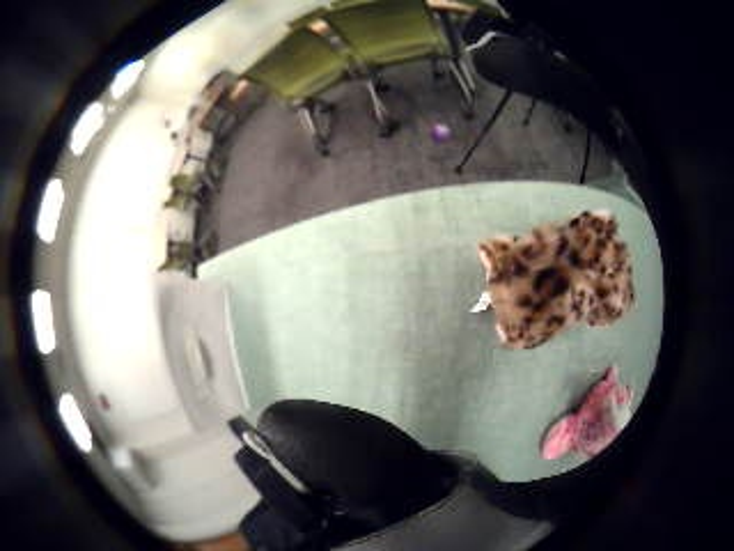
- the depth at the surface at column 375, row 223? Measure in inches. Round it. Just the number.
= 8
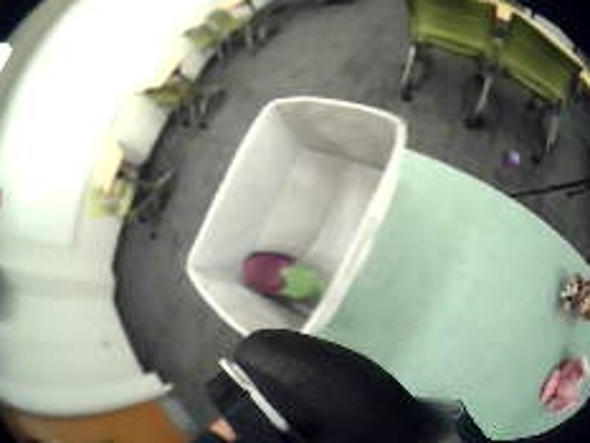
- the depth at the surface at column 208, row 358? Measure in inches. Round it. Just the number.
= 51
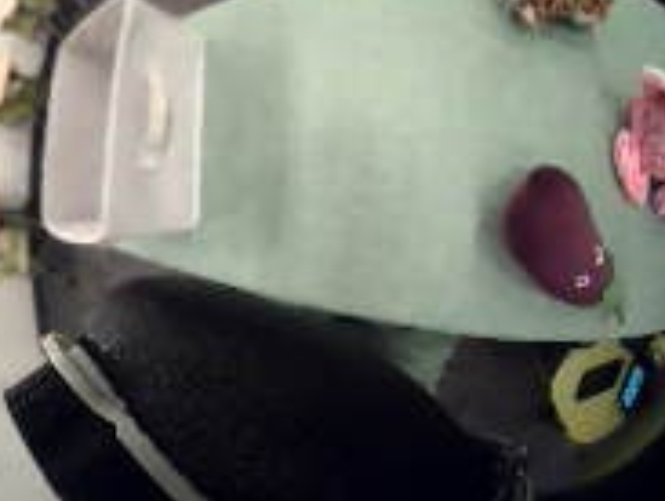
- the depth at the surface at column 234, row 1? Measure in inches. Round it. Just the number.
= 12
